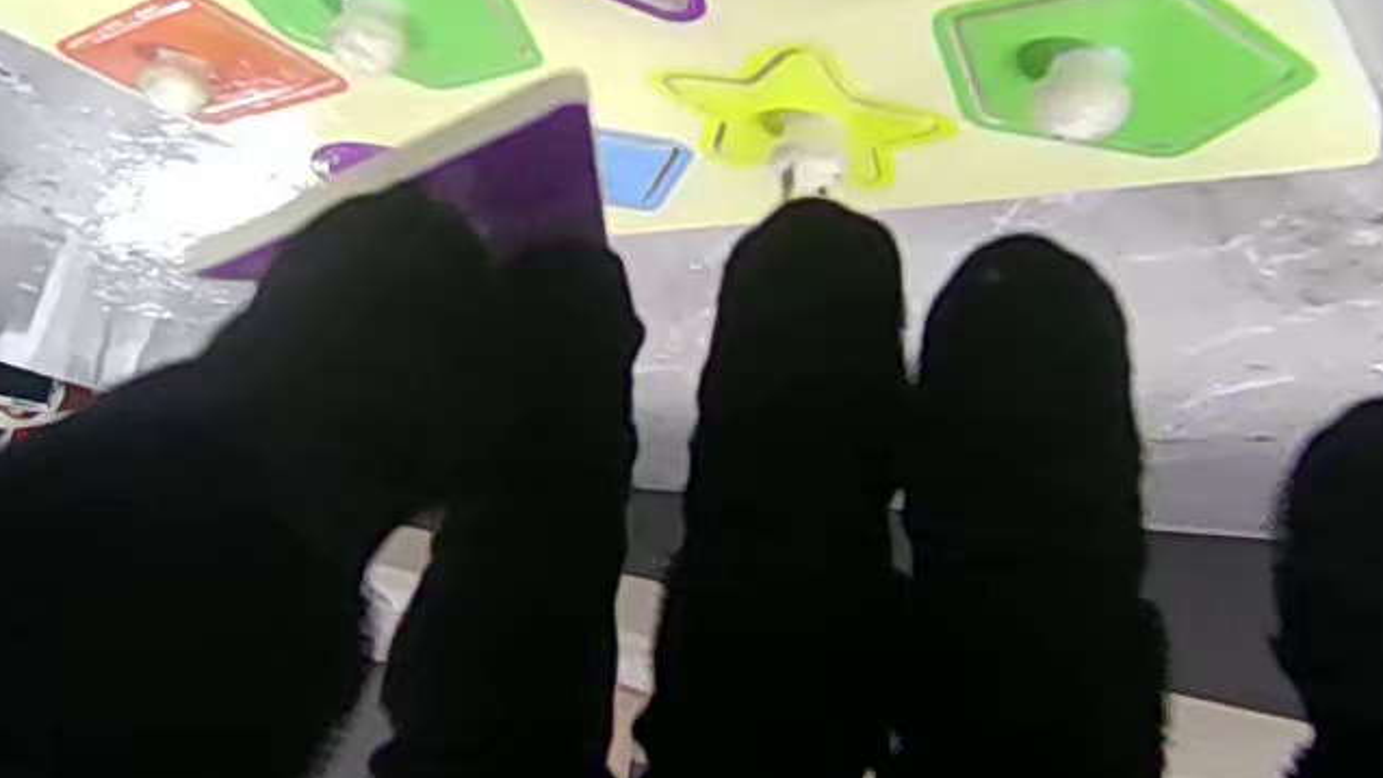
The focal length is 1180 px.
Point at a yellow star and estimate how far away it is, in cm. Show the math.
Location: (796, 83)
Opposite edges: (662, 87), (949, 137)
Span in the image = √((949 - 662)² + (137 - 87)²) = 291 px
Real span ≈ 4.9 cm
Depth = focal length × real span / span in the image = 1180 × 4.9 / 291 = 19.9 cm
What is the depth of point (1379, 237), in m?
0.210
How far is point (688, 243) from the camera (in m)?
0.286
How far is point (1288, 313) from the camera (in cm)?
25.1
